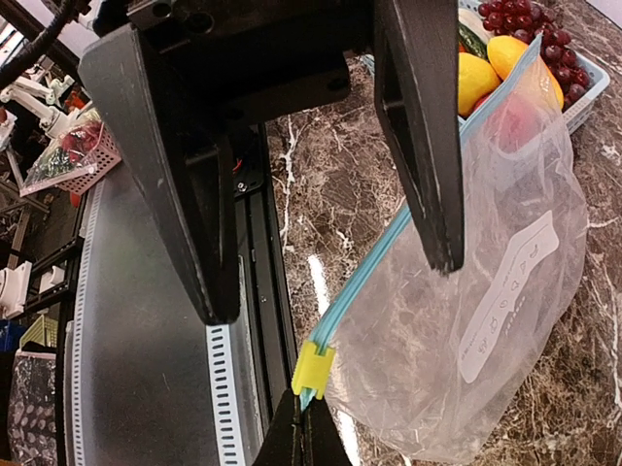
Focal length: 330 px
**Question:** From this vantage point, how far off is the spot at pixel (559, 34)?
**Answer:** Looks like 25.7 cm.

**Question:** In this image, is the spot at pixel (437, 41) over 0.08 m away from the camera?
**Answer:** no

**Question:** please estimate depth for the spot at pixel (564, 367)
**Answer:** The depth is 23.9 cm.

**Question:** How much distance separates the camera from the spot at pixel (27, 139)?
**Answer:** The depth is 250.5 cm.

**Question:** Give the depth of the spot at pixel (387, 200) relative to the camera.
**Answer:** Around 39.8 cm.

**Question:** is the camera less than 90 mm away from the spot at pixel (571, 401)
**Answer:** no

